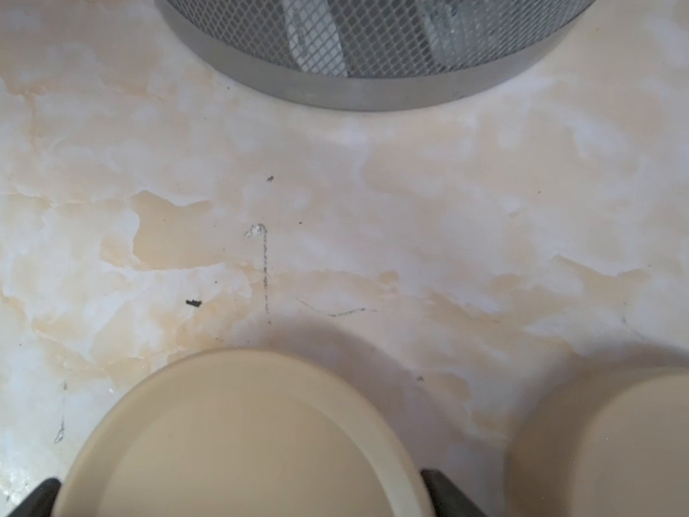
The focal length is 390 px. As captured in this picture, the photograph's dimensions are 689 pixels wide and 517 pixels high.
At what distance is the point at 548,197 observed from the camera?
0.169 m

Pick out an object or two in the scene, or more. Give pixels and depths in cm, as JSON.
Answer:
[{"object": "round beige lid", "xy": [232, 514], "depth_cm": 7.0}]

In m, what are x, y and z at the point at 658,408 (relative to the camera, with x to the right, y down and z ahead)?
(0.079, 0.037, 0.126)

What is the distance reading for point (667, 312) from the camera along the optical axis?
0.159 meters

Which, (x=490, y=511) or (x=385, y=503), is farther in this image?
(x=490, y=511)

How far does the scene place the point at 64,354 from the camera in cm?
11.7

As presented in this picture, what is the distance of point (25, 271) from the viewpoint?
123 millimetres

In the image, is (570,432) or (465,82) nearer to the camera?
(570,432)

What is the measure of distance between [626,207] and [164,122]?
177 millimetres

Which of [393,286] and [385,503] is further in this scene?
[393,286]

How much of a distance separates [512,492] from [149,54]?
20.4cm

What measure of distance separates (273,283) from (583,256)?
0.108 meters

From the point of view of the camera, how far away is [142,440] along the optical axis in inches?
2.79

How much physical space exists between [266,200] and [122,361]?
0.250 feet

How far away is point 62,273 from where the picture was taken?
0.126m

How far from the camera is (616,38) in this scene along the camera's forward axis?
202mm

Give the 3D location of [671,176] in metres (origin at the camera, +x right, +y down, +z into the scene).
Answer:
(0.114, -0.027, 0.179)

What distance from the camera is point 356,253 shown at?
0.487 ft
